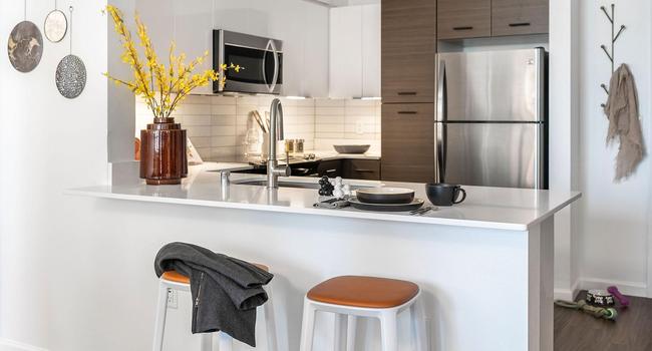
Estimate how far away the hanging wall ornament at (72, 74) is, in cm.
342.2
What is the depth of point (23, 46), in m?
3.539
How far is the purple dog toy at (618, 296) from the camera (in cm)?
469.1
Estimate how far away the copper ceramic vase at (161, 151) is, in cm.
330.7
